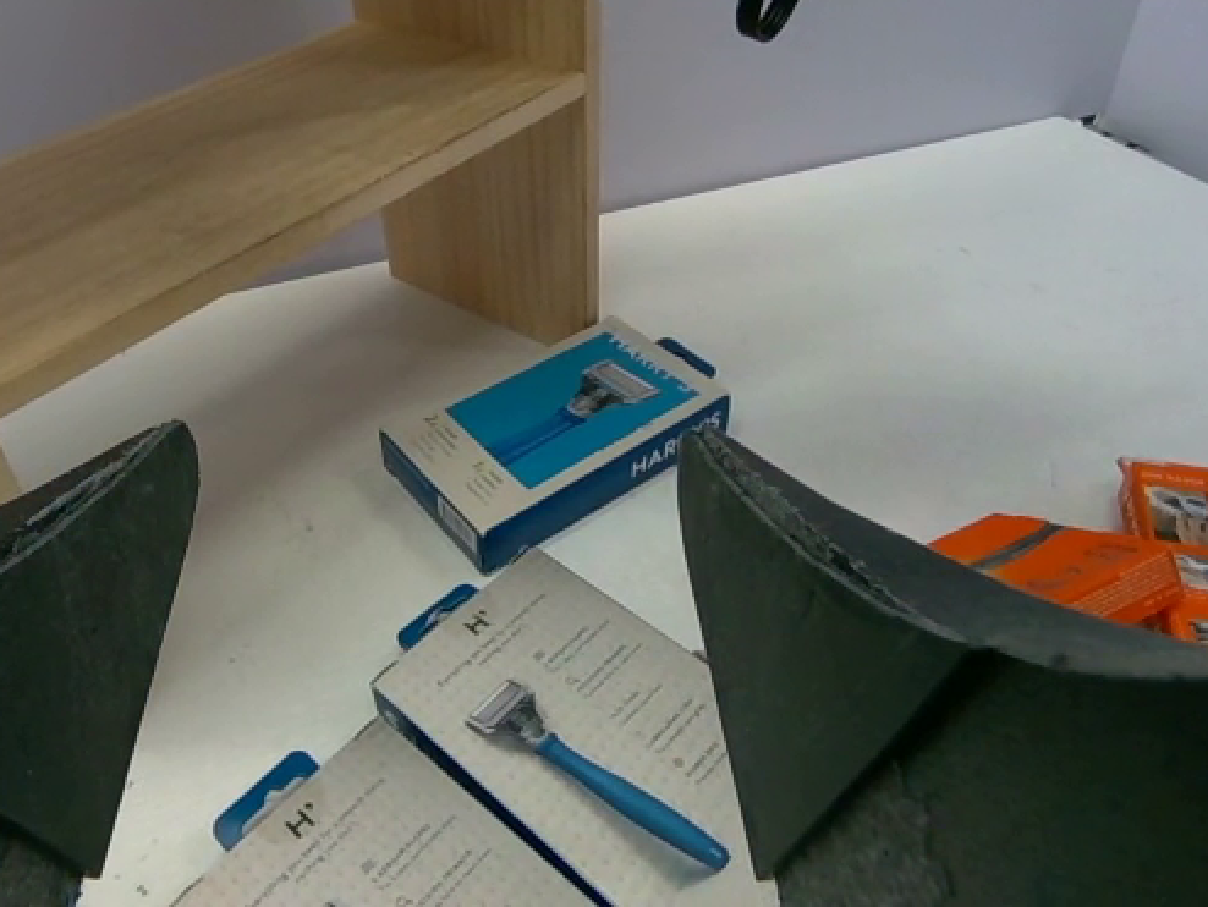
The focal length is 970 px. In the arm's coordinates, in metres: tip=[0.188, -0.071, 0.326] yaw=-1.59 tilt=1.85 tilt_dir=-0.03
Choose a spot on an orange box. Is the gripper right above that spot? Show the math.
Orange box: at (1121, 578)
Going straight down, the gripper lands: below the picture
Error right in the picture ≈ 0.273 m
Error up in the picture ≈ 0.174 m
Picture right, in the arm's axes = (cos(yaw), sin(yaw)) = (cos(-1.59), sin(-1.59)) = (-0.019, -1.000)
Picture up, in the arm's axes = (-sin(yaw), cos(yaw)) = (1.000, -0.019)
Move = error right * picture right + error up * picture up = 0.273 * (-0.019, -1.000) + 0.174 * (1.000, -0.019) = (0.169, -0.276) m
Goal = tip + move = (0.188, -0.071) + (0.169, -0.276) = (0.357, -0.347) m
Distance to move = sqrt(0.169^2 + (-0.276)^2) = 0.324 m
Lined up (within 0.02 m)? 0.324 >= 0.02, so no
